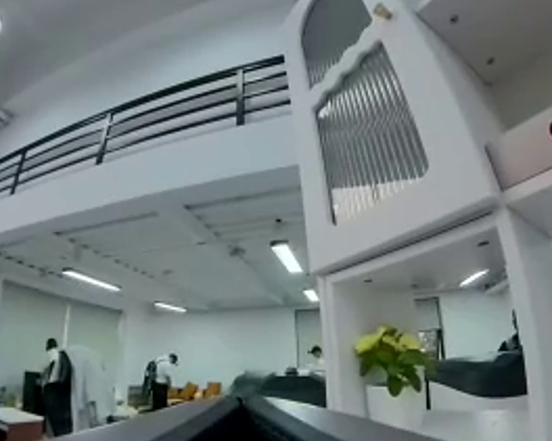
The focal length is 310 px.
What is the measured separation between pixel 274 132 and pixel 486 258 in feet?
6.587

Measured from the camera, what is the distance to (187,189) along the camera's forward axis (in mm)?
2355

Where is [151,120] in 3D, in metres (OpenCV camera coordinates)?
(-1.217, -1.009, 2.934)

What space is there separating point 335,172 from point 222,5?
3.900 m

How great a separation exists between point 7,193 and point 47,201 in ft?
3.886

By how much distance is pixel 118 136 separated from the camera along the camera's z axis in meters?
2.959

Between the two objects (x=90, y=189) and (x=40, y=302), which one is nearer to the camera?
(x=90, y=189)

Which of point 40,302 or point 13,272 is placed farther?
point 40,302

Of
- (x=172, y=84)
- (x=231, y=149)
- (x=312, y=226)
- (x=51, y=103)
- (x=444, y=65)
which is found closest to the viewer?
(x=444, y=65)

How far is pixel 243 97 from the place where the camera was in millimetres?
2712

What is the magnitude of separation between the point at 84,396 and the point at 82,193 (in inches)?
80.00

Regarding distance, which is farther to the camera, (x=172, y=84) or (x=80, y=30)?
(x=80, y=30)

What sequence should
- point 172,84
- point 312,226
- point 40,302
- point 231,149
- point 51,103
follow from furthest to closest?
point 40,302, point 51,103, point 172,84, point 231,149, point 312,226

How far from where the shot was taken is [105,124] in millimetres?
3101

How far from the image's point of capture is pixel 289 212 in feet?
10.467

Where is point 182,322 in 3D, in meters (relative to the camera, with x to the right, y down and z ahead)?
(-1.922, 2.127, 6.170)

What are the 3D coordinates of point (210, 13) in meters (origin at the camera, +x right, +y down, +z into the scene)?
(-0.752, -2.504, 3.412)

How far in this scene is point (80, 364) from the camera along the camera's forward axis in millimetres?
1174

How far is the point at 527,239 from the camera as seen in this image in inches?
11.71

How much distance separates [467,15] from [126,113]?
3.381m

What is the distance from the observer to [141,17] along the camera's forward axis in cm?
359.2

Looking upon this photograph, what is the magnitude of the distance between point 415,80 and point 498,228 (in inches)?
8.60

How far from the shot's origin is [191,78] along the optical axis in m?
3.090
